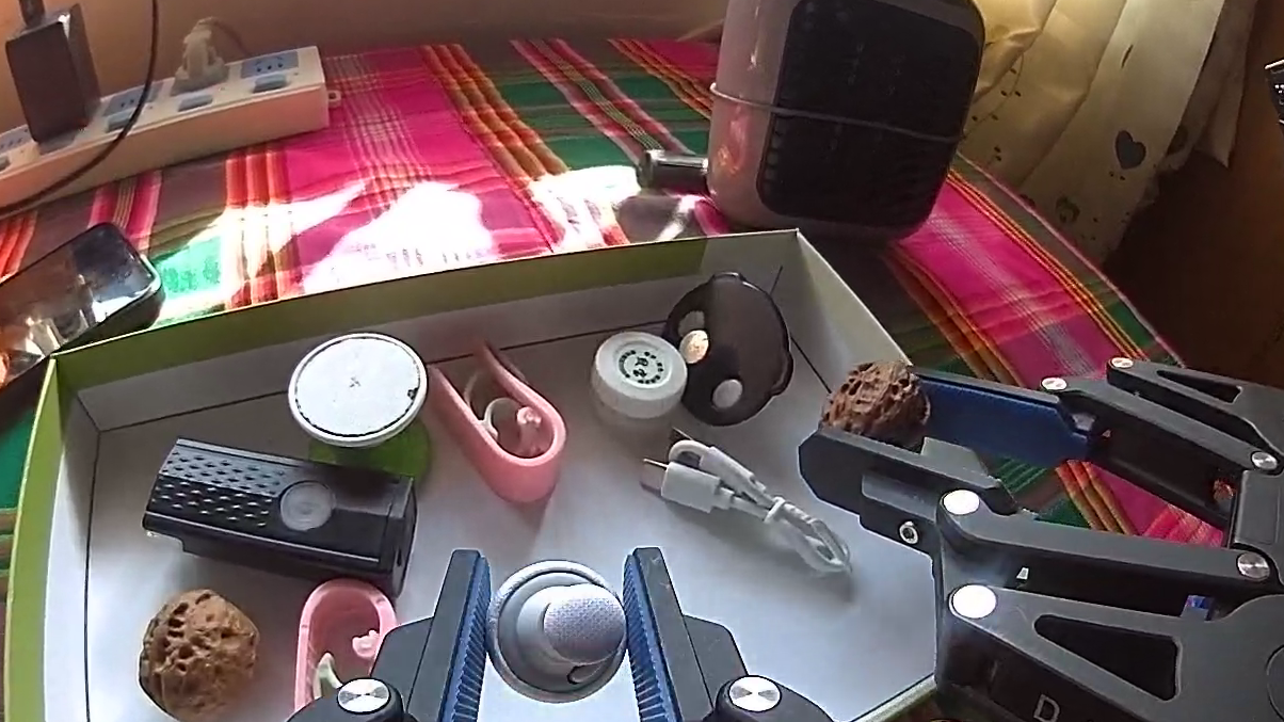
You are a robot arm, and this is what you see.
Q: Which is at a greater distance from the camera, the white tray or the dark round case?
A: I'd go with the dark round case.
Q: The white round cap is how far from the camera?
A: 18 cm or so.
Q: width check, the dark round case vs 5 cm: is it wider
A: No.
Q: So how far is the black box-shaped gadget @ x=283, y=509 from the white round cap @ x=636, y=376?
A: Roughly 10 cm in a straight line.
